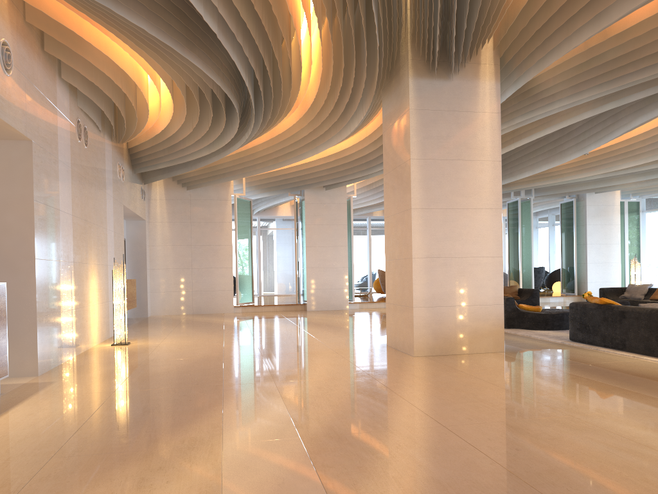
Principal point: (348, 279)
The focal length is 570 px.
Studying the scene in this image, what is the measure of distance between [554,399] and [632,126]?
7108mm

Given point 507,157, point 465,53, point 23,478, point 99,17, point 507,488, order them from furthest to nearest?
point 507,157 > point 465,53 > point 99,17 > point 23,478 > point 507,488

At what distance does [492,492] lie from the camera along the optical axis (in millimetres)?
2757

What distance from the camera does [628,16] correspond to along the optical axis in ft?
22.1

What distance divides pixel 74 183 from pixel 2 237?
1999mm

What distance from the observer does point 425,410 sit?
4.41 m

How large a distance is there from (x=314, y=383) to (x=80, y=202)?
4999mm

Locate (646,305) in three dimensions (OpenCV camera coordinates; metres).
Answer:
(3.75, 0.32, 7.17)

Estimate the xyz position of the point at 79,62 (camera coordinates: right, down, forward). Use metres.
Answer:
(-3.50, -2.83, 7.40)

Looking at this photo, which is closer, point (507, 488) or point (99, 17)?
point (507, 488)

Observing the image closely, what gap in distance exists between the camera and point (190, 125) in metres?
10.6

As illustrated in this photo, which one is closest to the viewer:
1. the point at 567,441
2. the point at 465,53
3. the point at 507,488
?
the point at 507,488

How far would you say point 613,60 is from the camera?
7.42m

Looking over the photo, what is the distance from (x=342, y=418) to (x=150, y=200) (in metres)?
13.3

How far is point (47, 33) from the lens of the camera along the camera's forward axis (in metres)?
6.42

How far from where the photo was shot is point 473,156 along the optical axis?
24.2 feet

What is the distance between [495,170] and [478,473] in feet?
17.0

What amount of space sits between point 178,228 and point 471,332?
1101cm

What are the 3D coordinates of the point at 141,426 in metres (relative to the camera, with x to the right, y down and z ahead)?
(-1.50, 1.05, 4.11)

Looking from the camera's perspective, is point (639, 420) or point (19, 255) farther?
point (19, 255)

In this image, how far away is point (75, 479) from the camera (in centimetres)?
304

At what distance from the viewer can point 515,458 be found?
325 cm
